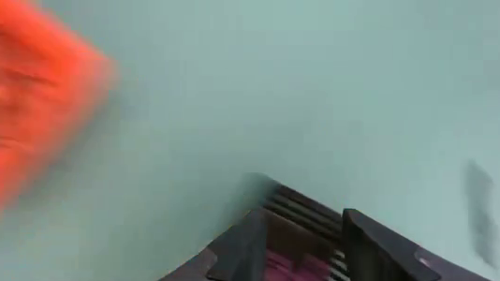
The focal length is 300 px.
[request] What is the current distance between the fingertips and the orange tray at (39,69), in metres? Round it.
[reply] 0.18
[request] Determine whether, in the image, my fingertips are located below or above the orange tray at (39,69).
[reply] below
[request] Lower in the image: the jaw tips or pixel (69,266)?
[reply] pixel (69,266)
